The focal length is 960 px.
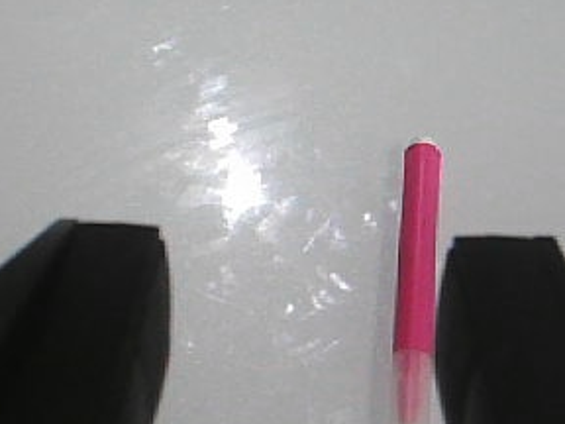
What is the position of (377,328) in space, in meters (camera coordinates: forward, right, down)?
(0.394, 0.038, 0.046)

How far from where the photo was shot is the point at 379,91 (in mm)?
448

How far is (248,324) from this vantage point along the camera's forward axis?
0.394m

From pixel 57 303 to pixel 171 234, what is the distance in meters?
0.311

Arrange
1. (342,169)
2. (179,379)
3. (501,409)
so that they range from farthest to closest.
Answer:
(342,169) > (179,379) > (501,409)

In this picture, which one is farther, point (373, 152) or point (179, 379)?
point (373, 152)

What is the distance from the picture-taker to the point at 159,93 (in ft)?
1.465

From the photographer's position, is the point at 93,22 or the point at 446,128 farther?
the point at 93,22

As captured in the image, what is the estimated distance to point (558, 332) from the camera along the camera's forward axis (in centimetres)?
9.7

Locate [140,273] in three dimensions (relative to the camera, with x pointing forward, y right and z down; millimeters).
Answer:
(107, -15, 7)

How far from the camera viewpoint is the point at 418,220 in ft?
1.310

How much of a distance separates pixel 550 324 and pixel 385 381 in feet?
0.953

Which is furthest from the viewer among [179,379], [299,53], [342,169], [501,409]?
[299,53]

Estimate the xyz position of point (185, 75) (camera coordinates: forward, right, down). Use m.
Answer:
(0.451, -0.046, -0.064)

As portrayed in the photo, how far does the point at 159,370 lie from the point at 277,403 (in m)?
0.272

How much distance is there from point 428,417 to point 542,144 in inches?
5.36

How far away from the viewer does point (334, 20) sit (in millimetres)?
468

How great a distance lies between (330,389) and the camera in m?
0.383

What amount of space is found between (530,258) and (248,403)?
0.919 feet

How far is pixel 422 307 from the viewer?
0.383 m

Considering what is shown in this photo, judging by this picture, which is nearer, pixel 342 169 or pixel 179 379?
pixel 179 379

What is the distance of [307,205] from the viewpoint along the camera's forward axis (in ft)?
1.377

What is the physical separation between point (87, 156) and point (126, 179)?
0.072ft
